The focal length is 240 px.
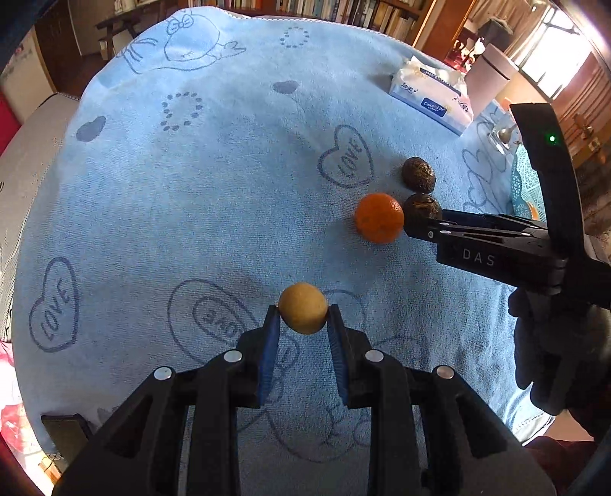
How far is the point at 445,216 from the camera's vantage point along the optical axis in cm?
19.9

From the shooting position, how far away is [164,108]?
0.187 metres

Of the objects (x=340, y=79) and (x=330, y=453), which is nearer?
(x=330, y=453)

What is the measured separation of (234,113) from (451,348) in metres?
0.315

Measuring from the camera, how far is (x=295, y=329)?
0.114 metres

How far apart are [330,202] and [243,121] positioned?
0.403 feet

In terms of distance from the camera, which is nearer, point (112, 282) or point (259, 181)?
point (112, 282)

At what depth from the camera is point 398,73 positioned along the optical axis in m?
0.232

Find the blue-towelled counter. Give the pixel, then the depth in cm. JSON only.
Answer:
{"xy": [191, 198], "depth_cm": 17.5}

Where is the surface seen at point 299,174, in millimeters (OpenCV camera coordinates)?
(-3, -67, 198)

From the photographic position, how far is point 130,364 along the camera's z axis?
0.406 feet

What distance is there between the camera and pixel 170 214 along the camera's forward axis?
0.168 m

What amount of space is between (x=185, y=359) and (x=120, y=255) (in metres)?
0.095

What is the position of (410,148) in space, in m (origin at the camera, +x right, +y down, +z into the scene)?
(0.124, -0.119, 0.234)

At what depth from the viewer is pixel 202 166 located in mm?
185

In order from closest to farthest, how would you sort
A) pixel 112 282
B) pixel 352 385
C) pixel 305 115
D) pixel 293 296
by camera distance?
pixel 352 385 → pixel 293 296 → pixel 112 282 → pixel 305 115

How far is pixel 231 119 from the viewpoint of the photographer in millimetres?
203

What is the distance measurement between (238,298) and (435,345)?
0.169 metres

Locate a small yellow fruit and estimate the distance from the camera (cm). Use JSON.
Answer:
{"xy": [303, 313], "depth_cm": 10.9}
